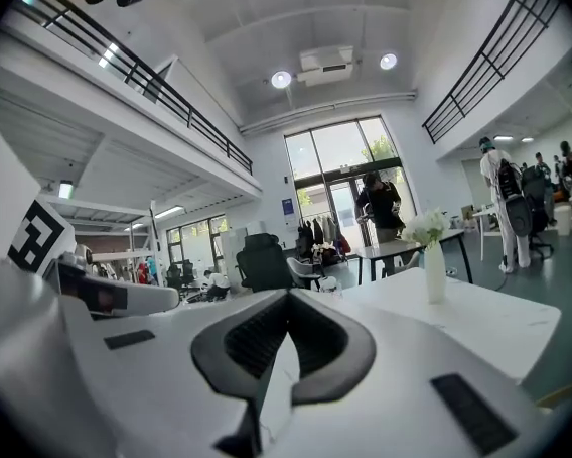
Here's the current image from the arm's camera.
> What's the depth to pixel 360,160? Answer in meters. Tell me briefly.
The z-distance from the camera to pixel 360,160 is 4.07 m.
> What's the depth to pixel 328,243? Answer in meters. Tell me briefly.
The z-distance from the camera to pixel 328,243 is 4.06 m.
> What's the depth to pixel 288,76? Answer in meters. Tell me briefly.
The z-distance from the camera to pixel 288,76 is 2.73 m.
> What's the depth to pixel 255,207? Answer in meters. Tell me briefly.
The z-distance from the camera to pixel 255,207 is 4.56 m.
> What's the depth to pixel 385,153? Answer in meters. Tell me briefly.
The z-distance from the camera to pixel 385,153 is 3.87 m.
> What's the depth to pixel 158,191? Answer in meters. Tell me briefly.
The z-distance from the camera to pixel 158,191 is 2.86 m.
